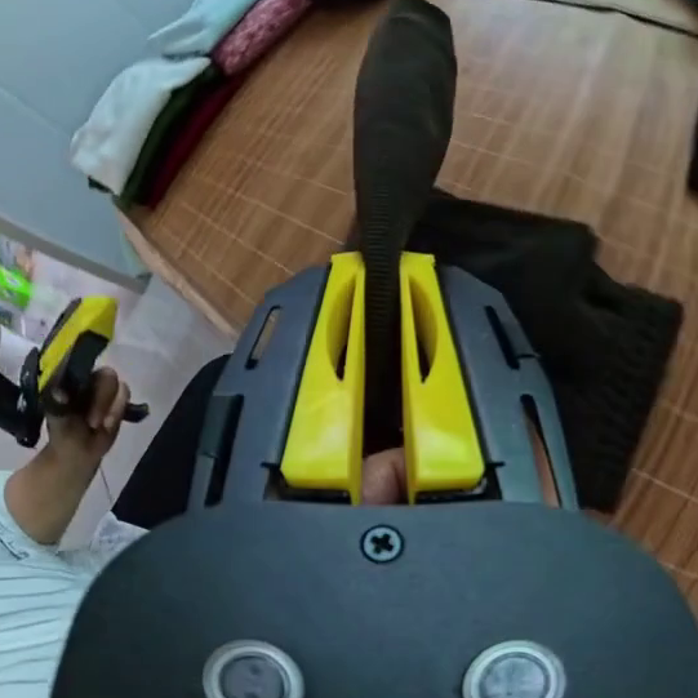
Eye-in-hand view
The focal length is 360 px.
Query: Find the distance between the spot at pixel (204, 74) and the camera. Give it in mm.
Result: 703 millimetres
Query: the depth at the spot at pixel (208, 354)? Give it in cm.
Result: 158 centimetres
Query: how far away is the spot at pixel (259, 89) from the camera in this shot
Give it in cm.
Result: 74 centimetres
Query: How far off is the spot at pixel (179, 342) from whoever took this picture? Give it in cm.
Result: 171 centimetres
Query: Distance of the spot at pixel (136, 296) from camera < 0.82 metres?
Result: no
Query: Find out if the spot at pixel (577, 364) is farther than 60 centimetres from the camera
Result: no
